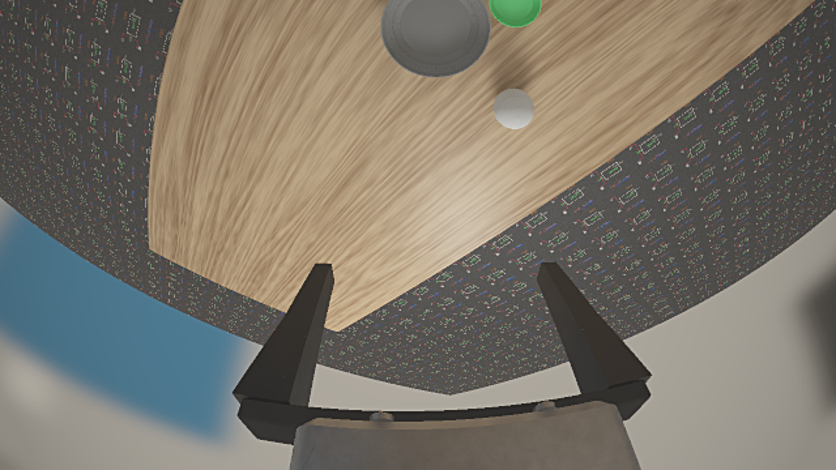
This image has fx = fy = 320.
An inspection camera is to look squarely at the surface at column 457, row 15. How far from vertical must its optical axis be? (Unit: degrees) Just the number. 0
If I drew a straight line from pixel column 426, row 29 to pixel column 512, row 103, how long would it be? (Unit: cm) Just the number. 14.5
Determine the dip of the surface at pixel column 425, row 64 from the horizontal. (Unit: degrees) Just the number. 51
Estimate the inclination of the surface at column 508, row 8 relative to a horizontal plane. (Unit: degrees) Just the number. 0
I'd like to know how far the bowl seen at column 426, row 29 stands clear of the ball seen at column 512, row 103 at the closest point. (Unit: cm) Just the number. 5.9
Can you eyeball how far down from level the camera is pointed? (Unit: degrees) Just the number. 40
